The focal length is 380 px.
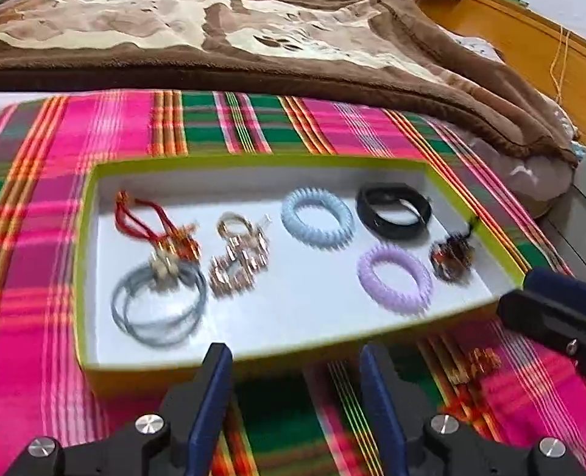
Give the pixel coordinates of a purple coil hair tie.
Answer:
[395, 277]

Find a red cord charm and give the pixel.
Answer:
(142, 216)

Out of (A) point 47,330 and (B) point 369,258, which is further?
(B) point 369,258

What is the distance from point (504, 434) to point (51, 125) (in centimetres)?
44.1

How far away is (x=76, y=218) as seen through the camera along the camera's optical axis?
0.733ft

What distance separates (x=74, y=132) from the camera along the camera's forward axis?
0.295 meters

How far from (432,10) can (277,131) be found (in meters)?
1.896

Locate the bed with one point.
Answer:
[209,30]

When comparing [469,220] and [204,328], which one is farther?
[469,220]

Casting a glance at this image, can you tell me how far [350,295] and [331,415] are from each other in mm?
79

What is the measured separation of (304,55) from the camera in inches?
32.97

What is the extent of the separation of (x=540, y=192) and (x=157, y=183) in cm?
87.8

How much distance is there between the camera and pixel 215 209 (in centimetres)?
25.5

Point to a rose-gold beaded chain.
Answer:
(240, 262)

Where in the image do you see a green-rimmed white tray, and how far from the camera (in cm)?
(240,167), 26.4 cm

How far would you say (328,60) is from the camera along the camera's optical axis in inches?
31.01

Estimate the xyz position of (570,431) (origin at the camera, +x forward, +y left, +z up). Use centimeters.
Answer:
(18.0, -19.3, -13.1)

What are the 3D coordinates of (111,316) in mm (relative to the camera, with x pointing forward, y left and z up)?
(178, 96, -40)

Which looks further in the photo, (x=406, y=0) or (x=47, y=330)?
(x=406, y=0)

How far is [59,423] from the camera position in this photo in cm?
13.0

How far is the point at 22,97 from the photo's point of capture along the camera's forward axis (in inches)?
15.84

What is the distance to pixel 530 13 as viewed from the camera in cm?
115.8
